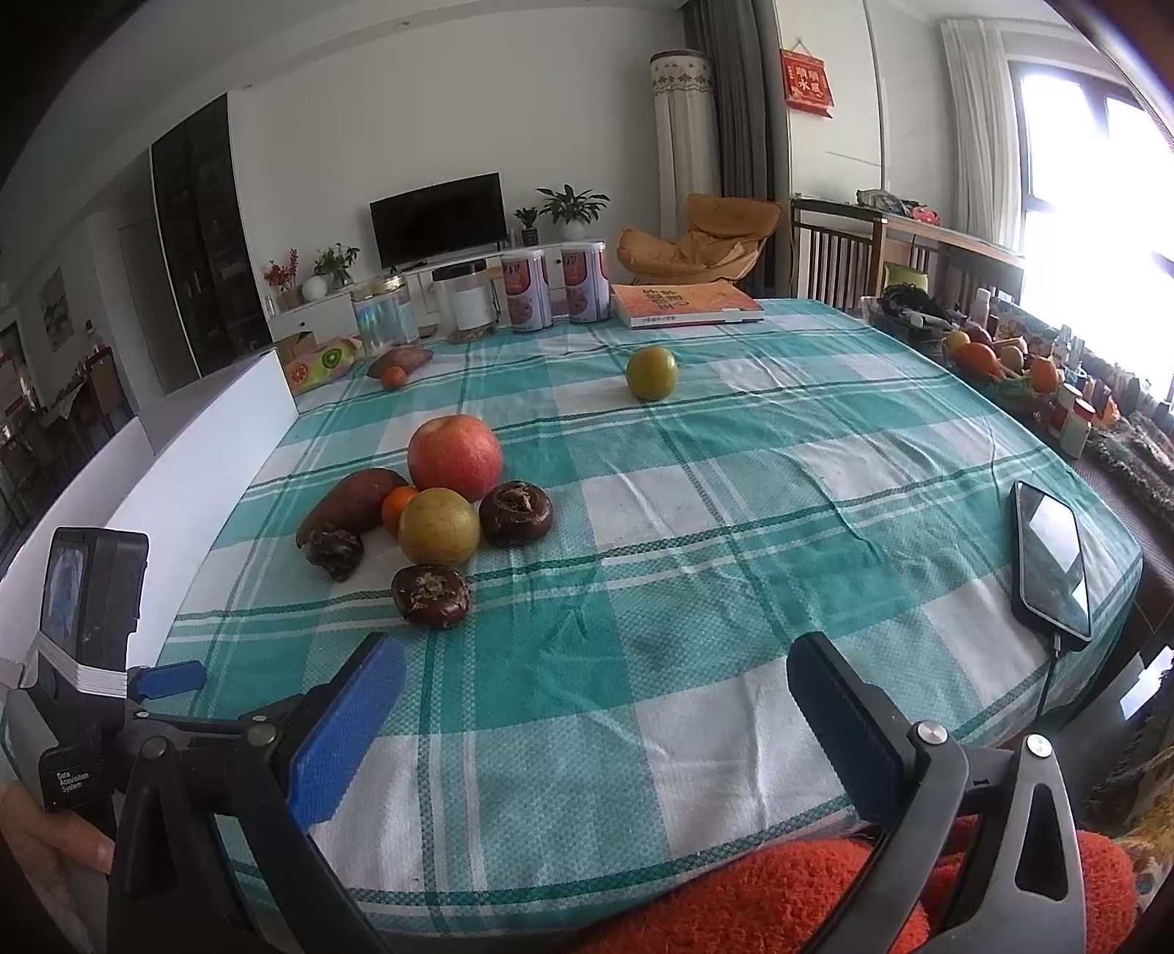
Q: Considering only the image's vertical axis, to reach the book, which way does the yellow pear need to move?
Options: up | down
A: up
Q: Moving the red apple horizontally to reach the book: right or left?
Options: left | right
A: right
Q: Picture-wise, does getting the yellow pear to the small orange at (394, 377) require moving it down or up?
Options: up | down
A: up
